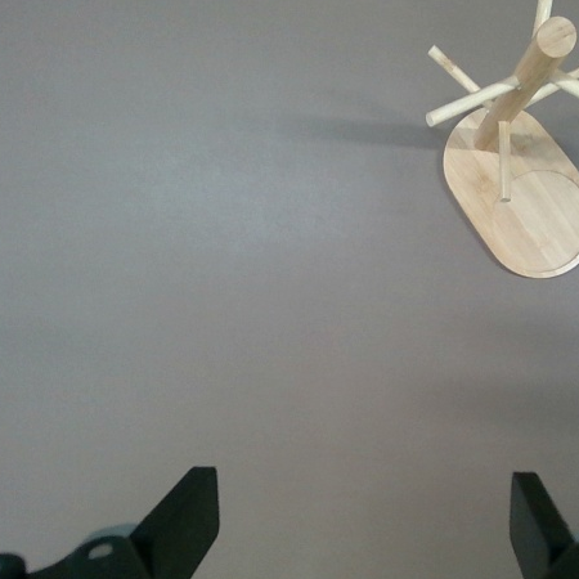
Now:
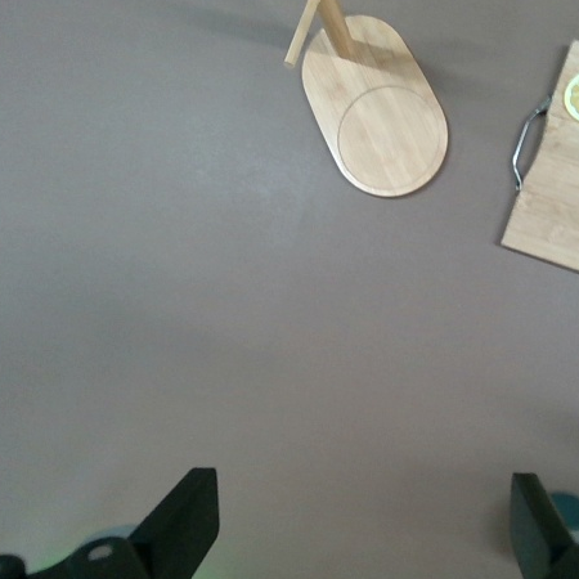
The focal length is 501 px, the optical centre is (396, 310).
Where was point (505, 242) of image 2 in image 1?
out of view
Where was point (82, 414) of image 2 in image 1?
[273, 540]
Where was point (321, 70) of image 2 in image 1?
[462, 165]
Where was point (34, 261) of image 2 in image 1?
[192, 402]
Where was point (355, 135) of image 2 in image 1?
[508, 224]
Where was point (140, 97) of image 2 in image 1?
[275, 219]
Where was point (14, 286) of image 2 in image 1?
[177, 430]
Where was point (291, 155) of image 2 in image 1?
[443, 252]
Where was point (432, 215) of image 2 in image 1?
out of view
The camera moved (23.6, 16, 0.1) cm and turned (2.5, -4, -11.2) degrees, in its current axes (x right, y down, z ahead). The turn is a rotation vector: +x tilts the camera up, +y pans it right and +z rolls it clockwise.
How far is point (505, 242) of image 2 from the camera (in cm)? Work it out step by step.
Match in image 1: out of view, so can't triangulate
Estimated depth ≈ 56.9 cm
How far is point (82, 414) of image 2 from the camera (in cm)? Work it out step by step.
Match in image 1: (273, 540)
Lens distortion: small
Without the rotation = (273, 540) rotated by (-2.5, 4, 11.2) degrees = (263, 537)
Parallax in x = 263 - 82 = 181 px
Pixels from centre = 263 - 396 = -133 px
Depth = (focal length × move right - pixels from centre × move ahead) / parallax = (501 × 23.6 - (-133) × 0.1) / 181 = (11823.6 - (-13.3)) / 181 = 11836.9 / 181 = 65.4 cm
